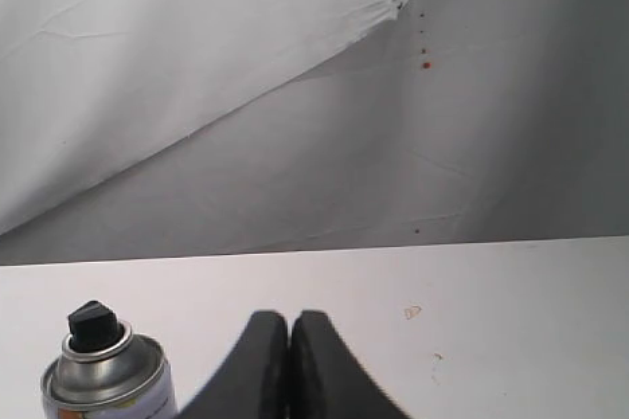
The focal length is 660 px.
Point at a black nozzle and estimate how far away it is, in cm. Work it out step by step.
Position in the image: (94, 325)
Edges: (91, 301), (96, 350)
Span in pixels = √((96 − 91)² + (350 − 301)²) = 49 px
Actual span ≈ 2.4 cm
Depth = focal length × actual span / span in pixels = 660 × 2.4 / 49 = 32.3 cm
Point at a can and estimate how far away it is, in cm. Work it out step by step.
Position in the image: (109, 399)
Edges: (44, 403), (170, 370)
Span in pixels = √((170 − 44)² + (403 − 370)²) = 130 px
Actual span ≈ 5.7 cm
Depth = focal length × actual span / span in pixels = 660 × 5.7 / 130 = 28.9 cm
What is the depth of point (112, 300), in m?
0.65
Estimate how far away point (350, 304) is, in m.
0.60
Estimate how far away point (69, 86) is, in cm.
93.9
